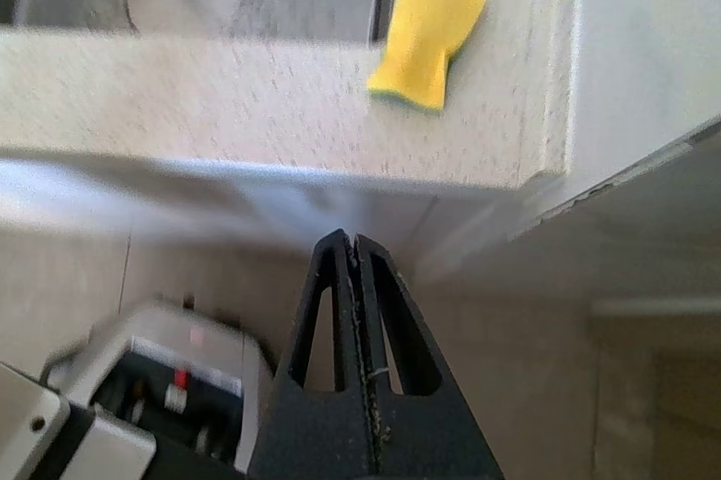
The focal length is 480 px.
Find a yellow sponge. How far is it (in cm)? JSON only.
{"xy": [431, 24], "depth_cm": 34.8}
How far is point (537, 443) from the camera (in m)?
1.189
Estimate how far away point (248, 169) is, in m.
0.379
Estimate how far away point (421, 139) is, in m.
0.360
